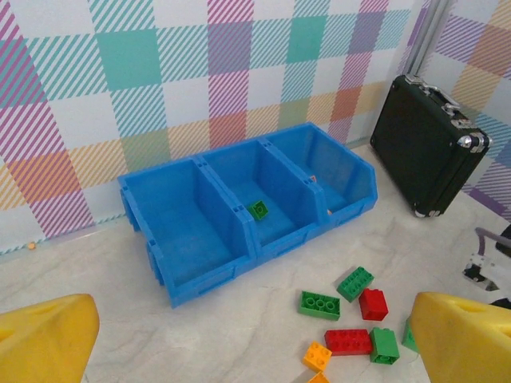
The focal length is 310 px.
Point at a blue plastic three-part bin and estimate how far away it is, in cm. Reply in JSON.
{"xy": [188, 203], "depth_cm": 66.6}
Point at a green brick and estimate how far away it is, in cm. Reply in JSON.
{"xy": [314, 305], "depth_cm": 50.7}
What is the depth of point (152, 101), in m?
0.549
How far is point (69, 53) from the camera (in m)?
0.442
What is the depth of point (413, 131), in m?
0.692
